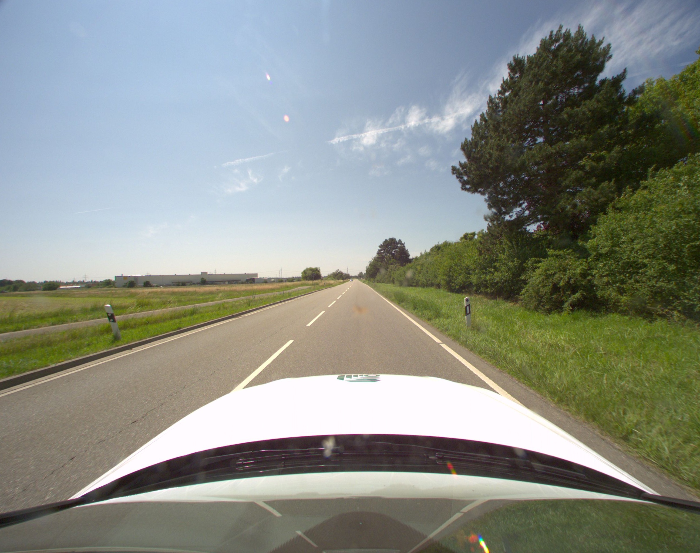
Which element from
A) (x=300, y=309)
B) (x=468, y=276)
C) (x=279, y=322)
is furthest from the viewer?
(x=468, y=276)

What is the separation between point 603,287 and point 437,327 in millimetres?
4983

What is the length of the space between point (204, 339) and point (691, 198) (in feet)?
41.8

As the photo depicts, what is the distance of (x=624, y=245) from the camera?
23.5 feet

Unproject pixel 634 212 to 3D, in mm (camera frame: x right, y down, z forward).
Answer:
(7968, -1752, 7475)

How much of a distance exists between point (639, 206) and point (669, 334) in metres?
4.39

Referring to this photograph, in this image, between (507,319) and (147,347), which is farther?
(507,319)

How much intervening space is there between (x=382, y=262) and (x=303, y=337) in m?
69.1

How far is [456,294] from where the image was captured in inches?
660

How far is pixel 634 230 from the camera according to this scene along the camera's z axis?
6212mm

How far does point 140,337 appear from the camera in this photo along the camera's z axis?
733 cm

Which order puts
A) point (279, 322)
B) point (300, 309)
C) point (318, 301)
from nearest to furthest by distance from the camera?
point (279, 322) < point (300, 309) < point (318, 301)

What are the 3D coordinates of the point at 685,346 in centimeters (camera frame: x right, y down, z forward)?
(590, 126, 467)

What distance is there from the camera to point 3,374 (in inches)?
183

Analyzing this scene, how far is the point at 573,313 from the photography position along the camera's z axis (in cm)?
759

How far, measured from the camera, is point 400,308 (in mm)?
12845

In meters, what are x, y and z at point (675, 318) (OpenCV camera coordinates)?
(7.48, 1.00, 6.11)

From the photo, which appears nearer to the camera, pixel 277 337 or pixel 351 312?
pixel 277 337

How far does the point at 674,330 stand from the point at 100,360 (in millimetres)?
12244

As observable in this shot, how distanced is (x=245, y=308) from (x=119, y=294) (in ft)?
145

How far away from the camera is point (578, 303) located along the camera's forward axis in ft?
29.7

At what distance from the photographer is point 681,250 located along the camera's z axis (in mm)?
6062

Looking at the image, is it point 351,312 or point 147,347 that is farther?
point 351,312
